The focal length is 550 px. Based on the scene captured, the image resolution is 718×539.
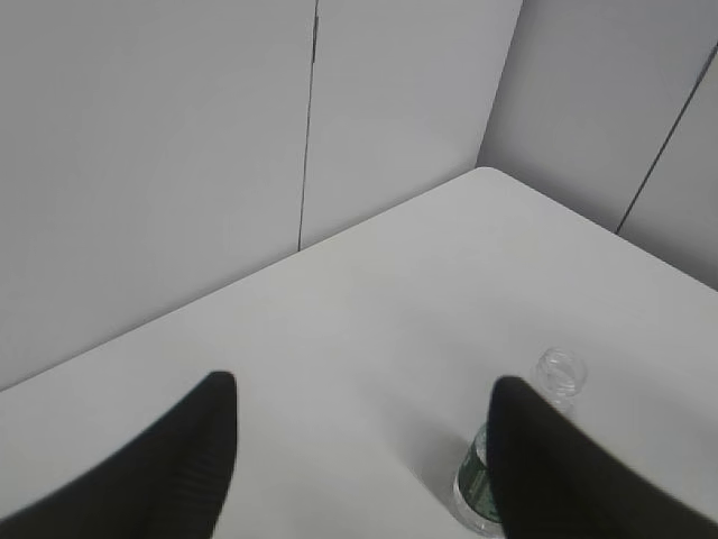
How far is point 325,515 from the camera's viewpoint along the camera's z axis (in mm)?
424

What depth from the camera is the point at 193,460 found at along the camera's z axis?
0.09 metres

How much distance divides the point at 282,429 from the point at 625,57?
2.084ft

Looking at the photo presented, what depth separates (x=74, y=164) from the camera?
42.2 centimetres

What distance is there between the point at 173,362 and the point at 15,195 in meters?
0.20

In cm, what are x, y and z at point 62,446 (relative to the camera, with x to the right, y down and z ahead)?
(-23.8, 15.6, 44.6)

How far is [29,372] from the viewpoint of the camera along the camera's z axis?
493 mm

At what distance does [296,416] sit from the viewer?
1.605ft

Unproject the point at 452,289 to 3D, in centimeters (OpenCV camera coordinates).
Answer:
(11.0, 4.5, 64.7)

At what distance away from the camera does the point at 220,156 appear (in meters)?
0.52

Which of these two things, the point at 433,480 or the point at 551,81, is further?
the point at 551,81

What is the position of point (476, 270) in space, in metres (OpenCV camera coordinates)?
(0.145, 0.023, 0.681)

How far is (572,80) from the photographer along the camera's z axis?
0.79 metres

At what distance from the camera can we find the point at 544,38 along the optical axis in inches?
31.53

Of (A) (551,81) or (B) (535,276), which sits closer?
(B) (535,276)

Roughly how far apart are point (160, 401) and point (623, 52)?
0.69 metres

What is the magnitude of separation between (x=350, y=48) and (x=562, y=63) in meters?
0.38

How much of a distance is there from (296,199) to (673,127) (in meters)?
0.50

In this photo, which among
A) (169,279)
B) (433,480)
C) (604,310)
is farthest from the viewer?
(604,310)

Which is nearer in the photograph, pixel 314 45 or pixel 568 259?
pixel 314 45

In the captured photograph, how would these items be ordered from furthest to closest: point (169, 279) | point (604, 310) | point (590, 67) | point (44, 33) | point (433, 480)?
point (590, 67), point (604, 310), point (169, 279), point (433, 480), point (44, 33)

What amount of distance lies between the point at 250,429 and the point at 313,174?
0.29 m

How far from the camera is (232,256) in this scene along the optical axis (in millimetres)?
601
